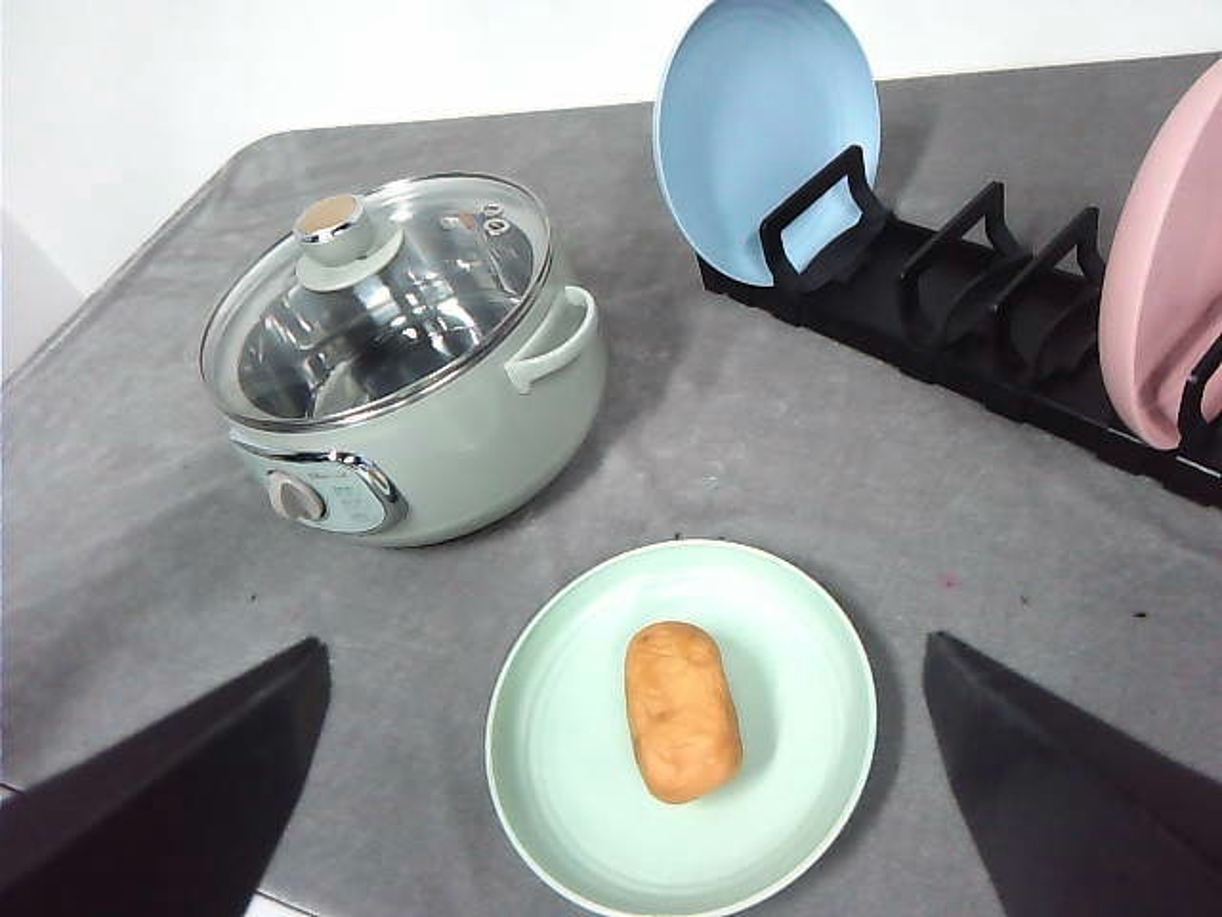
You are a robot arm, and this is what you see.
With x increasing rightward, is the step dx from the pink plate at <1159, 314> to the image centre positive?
No

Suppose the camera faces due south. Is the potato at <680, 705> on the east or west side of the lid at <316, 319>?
West

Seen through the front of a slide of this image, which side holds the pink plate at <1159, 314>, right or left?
Right

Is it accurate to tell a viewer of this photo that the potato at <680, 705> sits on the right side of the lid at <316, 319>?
Yes

